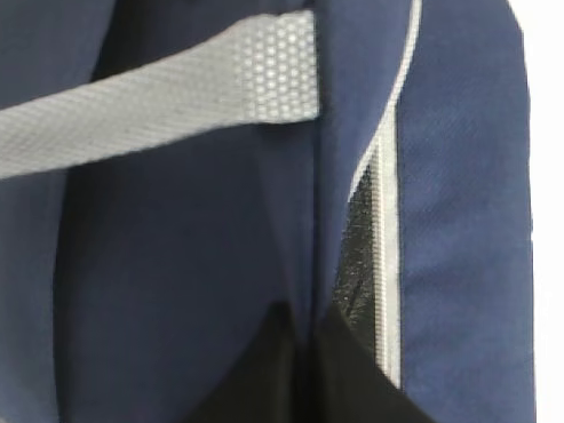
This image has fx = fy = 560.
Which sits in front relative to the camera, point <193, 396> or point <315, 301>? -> point <315, 301>
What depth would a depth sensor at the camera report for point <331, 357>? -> 9.2 cm
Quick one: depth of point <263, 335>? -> 10.0 cm
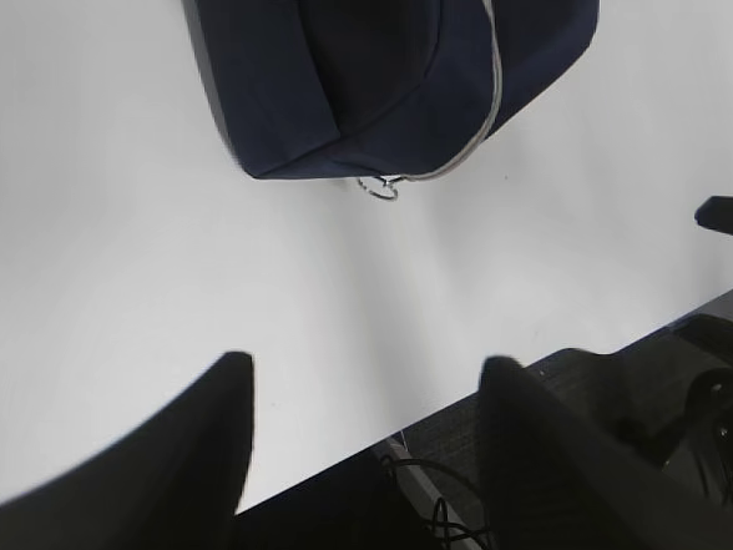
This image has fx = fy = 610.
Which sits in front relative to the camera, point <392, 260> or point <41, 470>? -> point <41, 470>
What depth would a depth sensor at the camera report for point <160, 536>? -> 6.8 cm
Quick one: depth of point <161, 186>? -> 37.9 cm
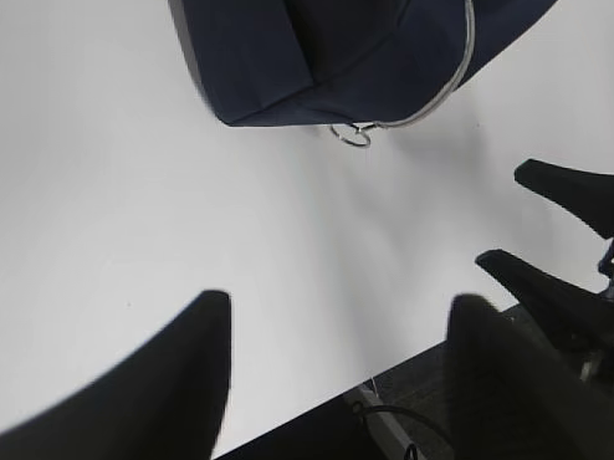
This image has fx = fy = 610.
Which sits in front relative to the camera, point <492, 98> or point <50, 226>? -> point <50, 226>
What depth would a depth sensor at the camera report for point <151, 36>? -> 38.8 cm
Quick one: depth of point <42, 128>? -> 36.4 cm
